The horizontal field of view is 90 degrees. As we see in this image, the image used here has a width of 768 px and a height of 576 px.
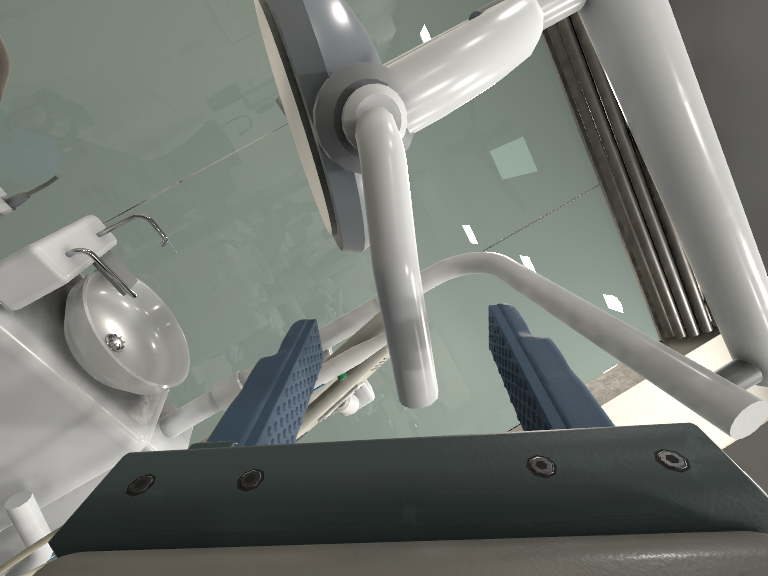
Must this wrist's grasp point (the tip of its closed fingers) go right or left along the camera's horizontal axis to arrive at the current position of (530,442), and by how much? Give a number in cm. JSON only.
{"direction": "right", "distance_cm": 1.8}

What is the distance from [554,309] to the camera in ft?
2.178

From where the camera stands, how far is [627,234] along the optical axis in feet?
5.456

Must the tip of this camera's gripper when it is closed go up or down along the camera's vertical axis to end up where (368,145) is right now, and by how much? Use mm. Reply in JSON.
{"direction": "up", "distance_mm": 72}

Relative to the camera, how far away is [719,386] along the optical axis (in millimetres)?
430

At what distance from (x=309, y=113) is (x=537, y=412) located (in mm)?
175

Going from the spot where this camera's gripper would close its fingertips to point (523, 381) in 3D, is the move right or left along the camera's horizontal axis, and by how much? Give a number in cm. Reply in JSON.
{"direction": "right", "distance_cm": 3.2}

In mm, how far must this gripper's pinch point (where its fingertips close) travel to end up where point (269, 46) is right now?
230

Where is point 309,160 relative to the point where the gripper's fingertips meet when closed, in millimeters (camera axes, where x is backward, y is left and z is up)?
(-96, 58, 105)

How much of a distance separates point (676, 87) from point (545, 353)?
0.335 meters

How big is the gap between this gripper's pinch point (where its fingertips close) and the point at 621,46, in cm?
32.3

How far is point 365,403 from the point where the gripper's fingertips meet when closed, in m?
0.653

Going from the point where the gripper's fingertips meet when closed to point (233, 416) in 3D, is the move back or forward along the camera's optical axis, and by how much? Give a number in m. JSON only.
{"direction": "back", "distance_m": 0.057}

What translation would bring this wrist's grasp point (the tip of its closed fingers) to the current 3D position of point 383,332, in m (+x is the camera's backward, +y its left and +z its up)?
(-0.387, 0.009, -0.045)

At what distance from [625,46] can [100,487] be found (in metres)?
0.418

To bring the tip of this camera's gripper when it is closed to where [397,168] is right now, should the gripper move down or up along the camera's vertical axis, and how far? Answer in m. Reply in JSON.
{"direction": "up", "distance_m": 0.063}

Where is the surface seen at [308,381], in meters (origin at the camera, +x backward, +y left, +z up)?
(-0.141, 0.028, -0.034)

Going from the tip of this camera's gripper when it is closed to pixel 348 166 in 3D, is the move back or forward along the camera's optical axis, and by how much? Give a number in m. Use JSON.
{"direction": "forward", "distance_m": 0.020}

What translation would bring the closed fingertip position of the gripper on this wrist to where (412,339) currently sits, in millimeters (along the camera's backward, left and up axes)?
(12, -3, -1)

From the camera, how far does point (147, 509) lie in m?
0.065
